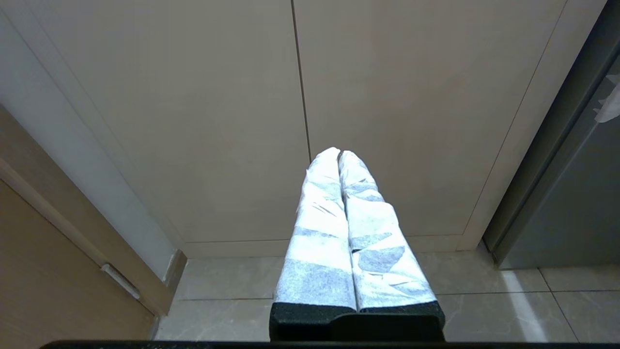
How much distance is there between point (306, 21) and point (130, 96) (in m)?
0.394

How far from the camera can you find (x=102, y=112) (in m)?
0.676

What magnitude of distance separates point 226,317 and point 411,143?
29.55 inches

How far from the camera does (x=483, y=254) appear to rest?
3.423ft

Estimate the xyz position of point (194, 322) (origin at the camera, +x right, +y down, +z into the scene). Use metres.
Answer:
(-0.359, 0.447, 0.968)

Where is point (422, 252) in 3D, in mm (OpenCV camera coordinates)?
(383, 254, 1074)

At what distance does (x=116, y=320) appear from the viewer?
2.590 feet

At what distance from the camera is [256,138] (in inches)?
28.95

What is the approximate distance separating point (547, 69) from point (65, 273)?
104.7 cm

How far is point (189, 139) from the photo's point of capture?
0.734 m

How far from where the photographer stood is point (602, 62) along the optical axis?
56.9 cm

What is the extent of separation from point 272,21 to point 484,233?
0.929 metres

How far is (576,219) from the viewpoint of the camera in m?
0.803

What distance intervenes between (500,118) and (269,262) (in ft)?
2.680

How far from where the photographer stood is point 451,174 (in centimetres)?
81.0

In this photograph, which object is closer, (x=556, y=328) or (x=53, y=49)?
(x=53, y=49)

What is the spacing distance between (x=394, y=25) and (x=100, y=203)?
73.7 cm

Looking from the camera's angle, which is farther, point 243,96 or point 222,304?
point 222,304

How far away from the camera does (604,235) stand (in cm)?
85.5

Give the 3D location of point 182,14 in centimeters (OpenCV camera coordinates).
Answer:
(-21.9, -28.0, 53.7)

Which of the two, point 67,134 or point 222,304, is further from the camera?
point 222,304
